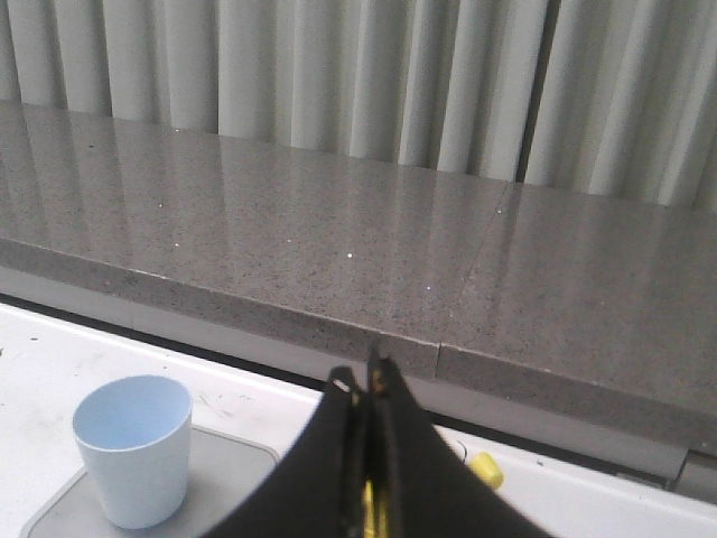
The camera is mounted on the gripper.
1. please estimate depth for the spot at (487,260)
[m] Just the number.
0.710
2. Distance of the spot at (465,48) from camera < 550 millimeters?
No.
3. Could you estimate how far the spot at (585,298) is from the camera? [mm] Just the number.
630
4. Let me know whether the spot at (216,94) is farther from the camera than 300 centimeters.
No.
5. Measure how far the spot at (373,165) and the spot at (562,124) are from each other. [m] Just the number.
0.360
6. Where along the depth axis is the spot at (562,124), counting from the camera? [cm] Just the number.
102.0
